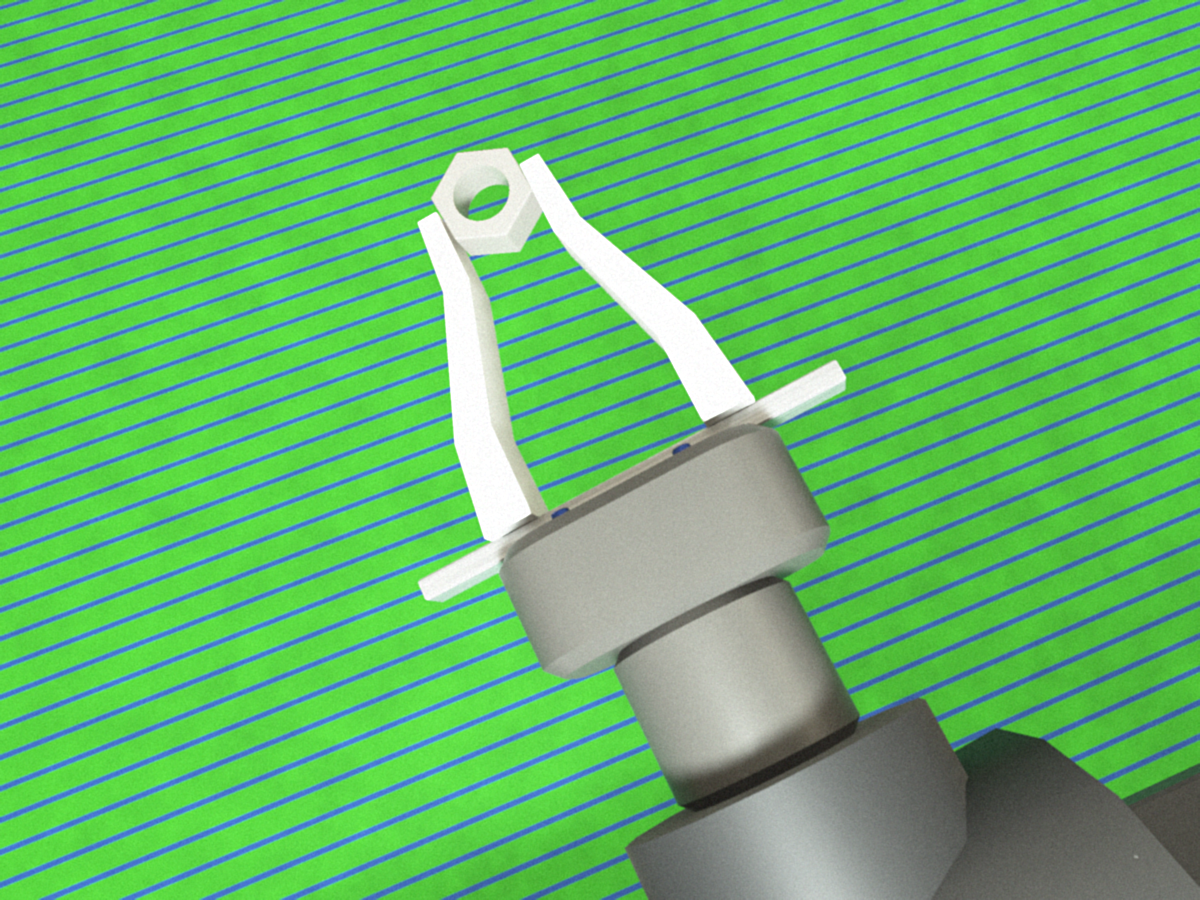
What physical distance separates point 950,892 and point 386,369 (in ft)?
3.879

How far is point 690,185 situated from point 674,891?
4.187 feet

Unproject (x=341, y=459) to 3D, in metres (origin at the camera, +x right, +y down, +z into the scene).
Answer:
(-0.300, 0.011, 1.314)

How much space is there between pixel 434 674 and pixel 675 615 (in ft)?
3.303

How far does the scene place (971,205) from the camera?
144.3 cm

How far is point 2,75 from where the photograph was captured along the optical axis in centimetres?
148.5

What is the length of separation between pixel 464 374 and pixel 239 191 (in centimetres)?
124.4

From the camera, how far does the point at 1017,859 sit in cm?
23.5

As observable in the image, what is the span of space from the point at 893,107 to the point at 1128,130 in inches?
12.16

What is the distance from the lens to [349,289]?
1388mm

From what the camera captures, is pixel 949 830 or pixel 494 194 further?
pixel 494 194

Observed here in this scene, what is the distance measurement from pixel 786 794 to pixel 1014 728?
109.2 cm

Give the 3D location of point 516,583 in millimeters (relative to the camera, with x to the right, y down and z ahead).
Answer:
(-21, 33, 279)

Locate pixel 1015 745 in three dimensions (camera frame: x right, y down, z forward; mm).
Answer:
(98, 70, 266)

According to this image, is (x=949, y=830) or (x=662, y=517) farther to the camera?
(x=662, y=517)

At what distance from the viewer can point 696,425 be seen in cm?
133.6

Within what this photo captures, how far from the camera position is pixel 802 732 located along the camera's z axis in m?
0.257

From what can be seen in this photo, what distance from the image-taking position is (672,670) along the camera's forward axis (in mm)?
264

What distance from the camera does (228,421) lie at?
1.328 metres

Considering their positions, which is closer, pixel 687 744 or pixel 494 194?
pixel 687 744

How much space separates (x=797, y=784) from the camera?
0.239 metres
